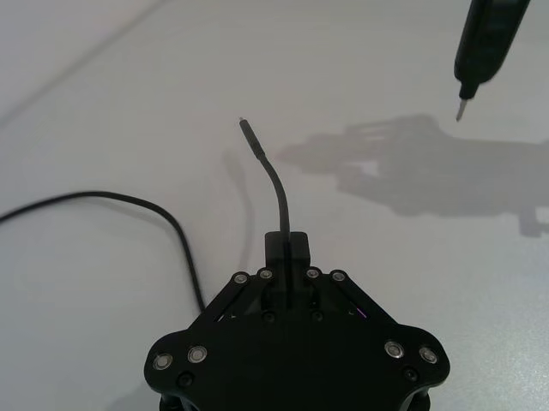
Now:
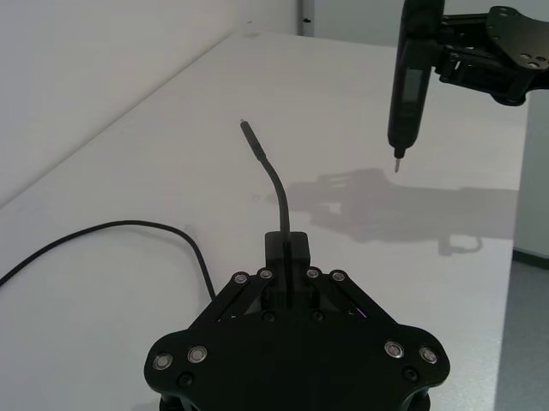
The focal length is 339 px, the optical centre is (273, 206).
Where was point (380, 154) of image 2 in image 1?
[428, 97]
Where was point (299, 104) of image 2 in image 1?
[320, 36]
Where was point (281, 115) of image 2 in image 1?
[297, 50]
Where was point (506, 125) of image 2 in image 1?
out of view
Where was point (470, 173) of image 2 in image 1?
out of view
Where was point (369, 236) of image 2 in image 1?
[419, 207]
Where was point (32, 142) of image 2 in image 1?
out of view
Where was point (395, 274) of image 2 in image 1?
[459, 260]
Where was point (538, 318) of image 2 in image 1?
out of view
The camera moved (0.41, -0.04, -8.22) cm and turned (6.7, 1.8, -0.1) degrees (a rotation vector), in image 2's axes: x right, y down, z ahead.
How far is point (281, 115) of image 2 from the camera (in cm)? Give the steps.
In image 1: (297, 50)
Lens distortion: small
With the camera's turn undone = (297, 50) rotated by (-6.7, -1.8, 0.1) degrees = (286, 96)
Disparity in y = 96 − 115 = -19 px
Pixels from centre = 96 − 206 = -110 px
Depth = (focal length × move down − pixels from centre × move ahead) / disparity = (339 × (-0.04) − (-110) × (-8.22)) / (-19) = (-13.56 − 904.2) / (-19) = -917.76 / (-19) = 48.3 cm
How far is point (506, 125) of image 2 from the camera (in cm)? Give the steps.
In image 1: out of view, so can't triangulate
Depth ≈ 43.0 cm
